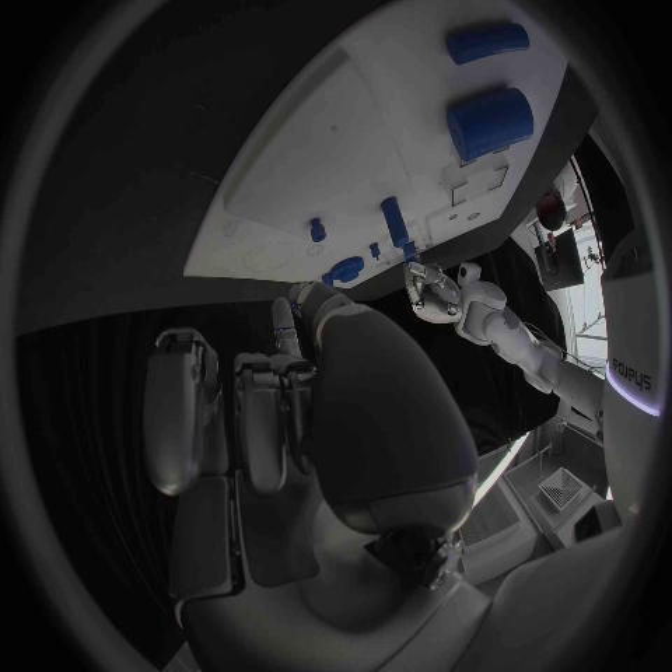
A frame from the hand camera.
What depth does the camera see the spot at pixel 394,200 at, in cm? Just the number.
15
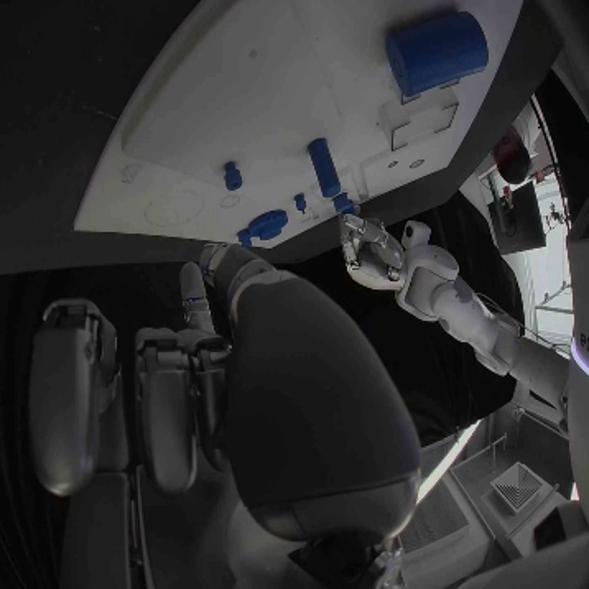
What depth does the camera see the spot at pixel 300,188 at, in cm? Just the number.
26
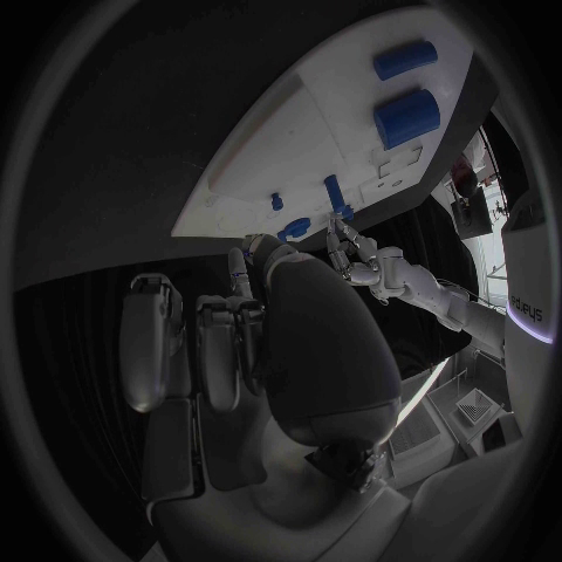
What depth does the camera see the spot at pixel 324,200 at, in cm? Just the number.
26
